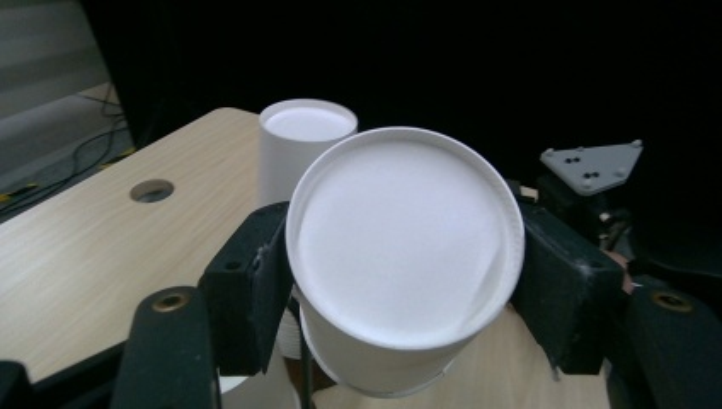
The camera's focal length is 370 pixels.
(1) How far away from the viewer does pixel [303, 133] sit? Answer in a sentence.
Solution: The estimated depth of pixel [303, 133] from the camera is 0.191 m.
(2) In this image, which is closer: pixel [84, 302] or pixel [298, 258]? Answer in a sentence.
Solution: The nearer to the camera, of pixel [84, 302] and pixel [298, 258], is pixel [298, 258].
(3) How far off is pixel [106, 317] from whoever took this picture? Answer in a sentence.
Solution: Along the camera's viewing axis, pixel [106, 317] is 0.313 m out.
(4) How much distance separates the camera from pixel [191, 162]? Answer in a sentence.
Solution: The camera is separated from pixel [191, 162] by 0.508 m.
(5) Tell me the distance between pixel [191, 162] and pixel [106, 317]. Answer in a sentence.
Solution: distance from pixel [191, 162] to pixel [106, 317] is roughly 0.250 m
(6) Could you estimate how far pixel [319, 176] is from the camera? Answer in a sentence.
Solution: Measured from the camera, pixel [319, 176] is 0.090 m away.
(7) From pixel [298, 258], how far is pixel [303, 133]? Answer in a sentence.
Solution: Between pixel [298, 258] and pixel [303, 133], the distance is 0.120 m.
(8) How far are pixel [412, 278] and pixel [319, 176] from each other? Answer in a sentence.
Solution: The straight-line distance between pixel [412, 278] and pixel [319, 176] is 0.033 m.
